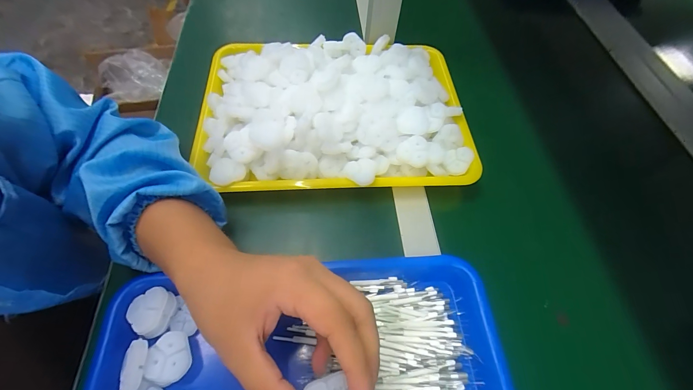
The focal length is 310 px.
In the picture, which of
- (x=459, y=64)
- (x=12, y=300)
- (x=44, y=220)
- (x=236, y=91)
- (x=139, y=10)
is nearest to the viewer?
(x=12, y=300)

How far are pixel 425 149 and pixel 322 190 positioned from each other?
0.125 m

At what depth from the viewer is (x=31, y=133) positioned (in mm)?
230

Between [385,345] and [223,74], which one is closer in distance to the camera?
[385,345]

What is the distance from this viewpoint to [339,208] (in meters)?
0.355

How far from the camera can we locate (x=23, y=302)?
0.704 feet

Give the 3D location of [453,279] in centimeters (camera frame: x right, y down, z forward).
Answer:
(10.5, 8.4, 30.4)

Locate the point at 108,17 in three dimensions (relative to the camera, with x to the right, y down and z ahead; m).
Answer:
(-1.068, -0.796, 1.386)

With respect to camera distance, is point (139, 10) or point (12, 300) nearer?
point (12, 300)

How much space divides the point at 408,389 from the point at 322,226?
18.5cm

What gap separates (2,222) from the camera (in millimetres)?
215

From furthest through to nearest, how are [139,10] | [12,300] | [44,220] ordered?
[139,10], [44,220], [12,300]

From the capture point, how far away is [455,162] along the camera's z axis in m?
0.366

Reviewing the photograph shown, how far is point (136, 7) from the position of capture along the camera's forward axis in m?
1.364

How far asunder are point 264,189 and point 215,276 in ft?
0.427

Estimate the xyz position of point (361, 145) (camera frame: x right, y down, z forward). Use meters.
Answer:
(0.018, -0.057, 0.359)

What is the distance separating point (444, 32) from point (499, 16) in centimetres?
20.2

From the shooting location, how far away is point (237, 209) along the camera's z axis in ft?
1.131

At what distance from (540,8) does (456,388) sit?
872 millimetres

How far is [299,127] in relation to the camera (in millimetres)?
348

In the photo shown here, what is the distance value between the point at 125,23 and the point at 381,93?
5.234 ft

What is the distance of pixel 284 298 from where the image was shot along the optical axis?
0.187 m

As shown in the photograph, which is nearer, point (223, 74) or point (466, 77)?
point (223, 74)
